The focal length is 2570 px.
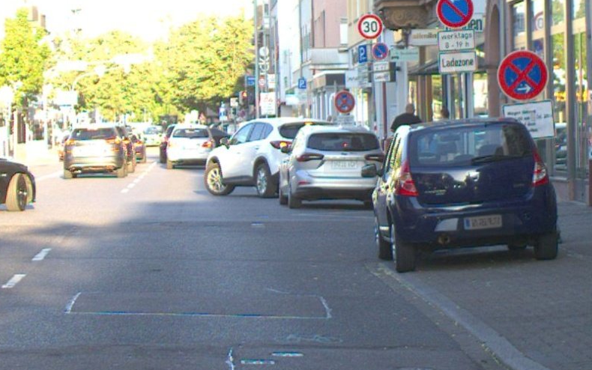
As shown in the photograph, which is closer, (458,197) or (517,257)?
(458,197)

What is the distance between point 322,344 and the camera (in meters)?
18.2

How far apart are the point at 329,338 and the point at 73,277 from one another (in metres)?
6.91

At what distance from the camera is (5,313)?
20273 millimetres

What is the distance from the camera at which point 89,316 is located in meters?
20.2

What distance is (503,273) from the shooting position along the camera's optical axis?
25279mm

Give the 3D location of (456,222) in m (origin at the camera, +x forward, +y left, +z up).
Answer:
(25.92, -1.61, -0.37)

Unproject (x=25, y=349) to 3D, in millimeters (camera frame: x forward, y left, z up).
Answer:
(17271, 1819, -1102)

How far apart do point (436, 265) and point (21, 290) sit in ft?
16.5

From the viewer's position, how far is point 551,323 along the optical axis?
19698mm

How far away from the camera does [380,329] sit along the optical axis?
767 inches

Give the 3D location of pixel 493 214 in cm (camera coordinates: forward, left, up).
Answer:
(2590, -198, -30)

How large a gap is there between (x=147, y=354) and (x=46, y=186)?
92.3ft

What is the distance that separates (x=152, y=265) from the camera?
88.4 ft

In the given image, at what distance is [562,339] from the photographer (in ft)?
59.7

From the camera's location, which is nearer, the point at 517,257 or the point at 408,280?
the point at 408,280

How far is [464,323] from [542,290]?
254cm

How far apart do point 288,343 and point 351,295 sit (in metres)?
5.15

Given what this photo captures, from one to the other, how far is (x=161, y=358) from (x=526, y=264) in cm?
1012

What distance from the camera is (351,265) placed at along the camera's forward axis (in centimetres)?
2773
